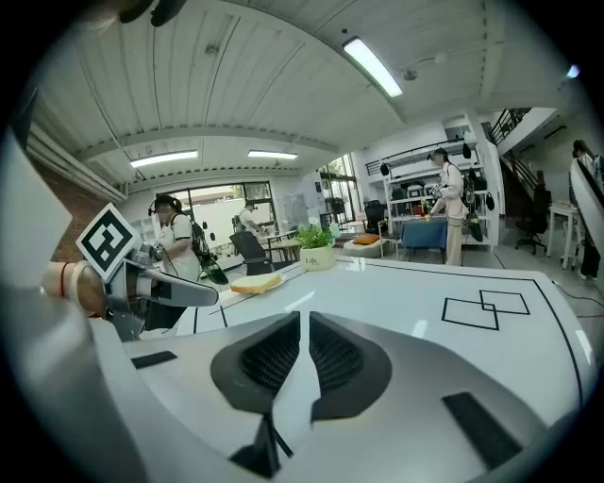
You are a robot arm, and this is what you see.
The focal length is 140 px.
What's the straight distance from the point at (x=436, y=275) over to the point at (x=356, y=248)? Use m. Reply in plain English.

Somewhere around 2.53 m.

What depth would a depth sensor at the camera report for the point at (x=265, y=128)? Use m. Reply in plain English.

About 2.27 m from the camera.

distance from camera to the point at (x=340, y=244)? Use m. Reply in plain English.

The depth is 3.92 m.

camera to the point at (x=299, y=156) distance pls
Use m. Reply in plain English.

Close to 3.82 m.

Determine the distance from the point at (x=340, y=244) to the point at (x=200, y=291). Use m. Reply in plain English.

I get 3.92 m.

